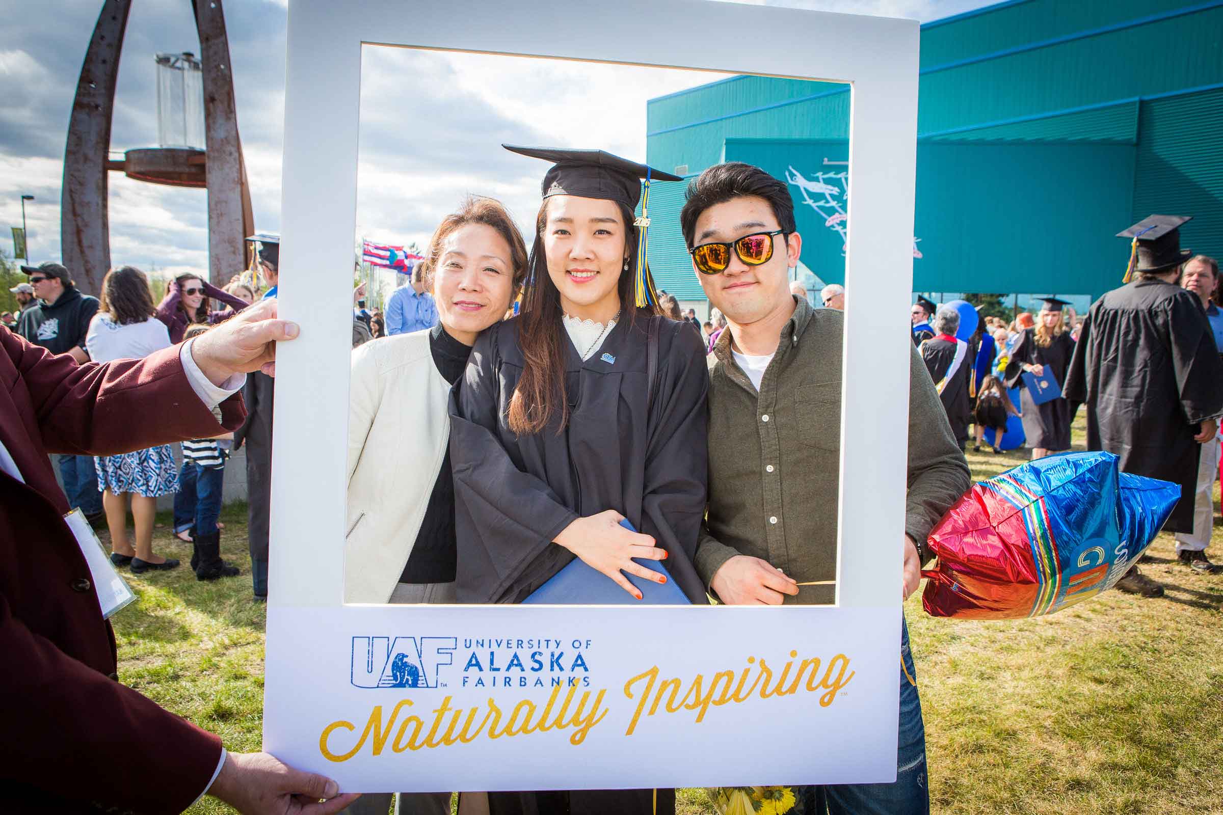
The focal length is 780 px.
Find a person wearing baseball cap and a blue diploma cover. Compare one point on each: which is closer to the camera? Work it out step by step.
Person wearing baseball cap: at (64, 338), depth ≈ 418.6 cm
Blue diploma cover: at (606, 588), depth ≈ 117.3 cm
Comparison: 117.3 < 418.6
Closer: blue diploma cover
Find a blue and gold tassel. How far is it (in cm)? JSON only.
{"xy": [642, 247], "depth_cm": 129.9}
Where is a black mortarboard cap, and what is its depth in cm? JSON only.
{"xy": [592, 173], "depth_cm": 123.3}
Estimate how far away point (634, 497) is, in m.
1.213
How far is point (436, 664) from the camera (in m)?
1.099
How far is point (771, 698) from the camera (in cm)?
113.2
